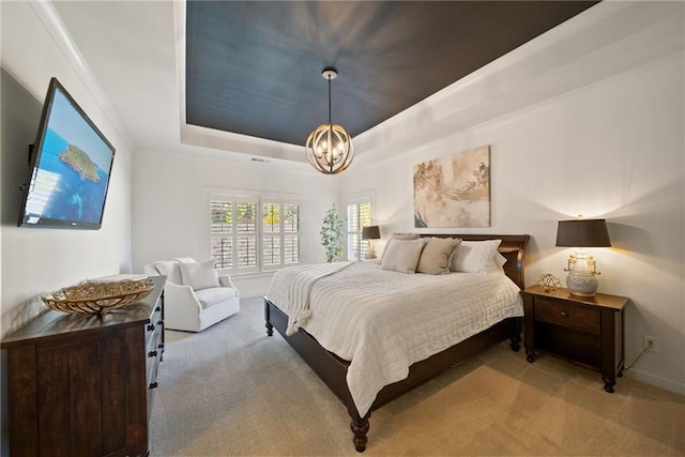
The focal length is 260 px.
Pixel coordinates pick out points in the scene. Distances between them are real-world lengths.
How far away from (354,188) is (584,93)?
157 inches

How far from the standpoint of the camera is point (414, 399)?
2.09 meters

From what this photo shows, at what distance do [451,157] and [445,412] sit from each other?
3.18 meters

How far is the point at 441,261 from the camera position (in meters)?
2.97

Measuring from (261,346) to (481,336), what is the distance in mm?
2344

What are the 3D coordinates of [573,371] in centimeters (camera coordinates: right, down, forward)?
(214, 133, 243)

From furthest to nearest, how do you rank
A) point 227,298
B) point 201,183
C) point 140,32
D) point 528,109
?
point 201,183, point 227,298, point 528,109, point 140,32

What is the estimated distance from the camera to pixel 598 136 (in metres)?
2.56

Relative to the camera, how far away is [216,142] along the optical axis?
439 cm

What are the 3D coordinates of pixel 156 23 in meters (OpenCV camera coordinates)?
(-1.20, -1.33, 1.70)

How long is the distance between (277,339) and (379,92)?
326 centimetres

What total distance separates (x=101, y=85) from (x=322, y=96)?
7.09 ft

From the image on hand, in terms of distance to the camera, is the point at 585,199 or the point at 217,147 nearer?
the point at 585,199

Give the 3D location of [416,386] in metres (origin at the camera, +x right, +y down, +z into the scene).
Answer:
(0.57, 1.22, 2.02)

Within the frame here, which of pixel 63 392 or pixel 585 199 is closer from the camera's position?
pixel 63 392

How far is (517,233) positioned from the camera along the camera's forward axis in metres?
3.18

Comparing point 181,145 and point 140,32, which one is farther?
point 181,145

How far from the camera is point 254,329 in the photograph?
3.53 m

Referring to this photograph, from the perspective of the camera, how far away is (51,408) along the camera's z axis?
1.25 metres

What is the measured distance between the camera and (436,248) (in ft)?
10.1

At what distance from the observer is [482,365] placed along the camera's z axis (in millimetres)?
2580

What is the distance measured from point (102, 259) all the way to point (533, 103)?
4.88 metres

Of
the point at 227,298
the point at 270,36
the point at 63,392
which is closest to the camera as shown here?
the point at 63,392
